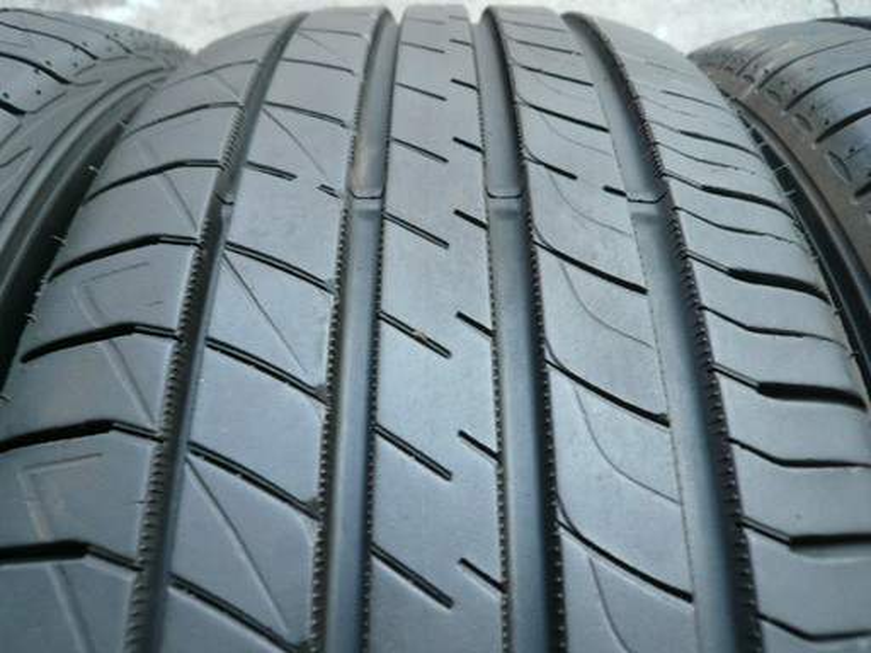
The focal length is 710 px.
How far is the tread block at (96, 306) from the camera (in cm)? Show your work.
Opposite edges: (20, 352), (195, 248)
True size ≈ 4.8 cm
Size in the image = √((195 − 20)² + (352 − 248)²) = 204 px
Distance from the camera = focal length × true size / size in the image = 710 × 4.8 / 204 = 16.7 cm
